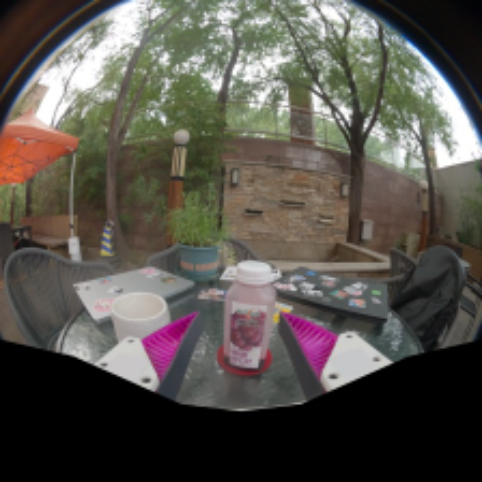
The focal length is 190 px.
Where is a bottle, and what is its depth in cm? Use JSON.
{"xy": [250, 302], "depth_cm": 21.8}
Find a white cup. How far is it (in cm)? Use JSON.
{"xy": [149, 308], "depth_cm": 27.0}
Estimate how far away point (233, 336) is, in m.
0.228
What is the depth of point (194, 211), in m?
0.585
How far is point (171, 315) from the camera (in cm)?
37.1
